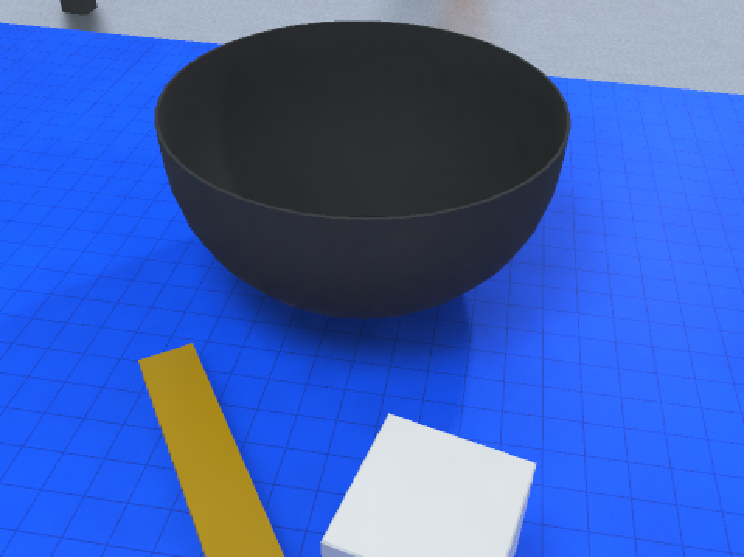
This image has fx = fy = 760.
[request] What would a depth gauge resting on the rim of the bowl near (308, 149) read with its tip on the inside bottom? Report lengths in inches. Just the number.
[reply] 3
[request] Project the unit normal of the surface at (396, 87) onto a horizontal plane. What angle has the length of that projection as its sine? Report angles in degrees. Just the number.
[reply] 77
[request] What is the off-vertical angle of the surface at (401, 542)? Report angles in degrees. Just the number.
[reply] 90
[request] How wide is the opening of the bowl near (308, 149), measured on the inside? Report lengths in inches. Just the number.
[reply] 7
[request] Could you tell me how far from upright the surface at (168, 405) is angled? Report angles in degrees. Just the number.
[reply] 90
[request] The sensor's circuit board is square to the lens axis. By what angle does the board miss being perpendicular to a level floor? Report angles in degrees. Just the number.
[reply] 41
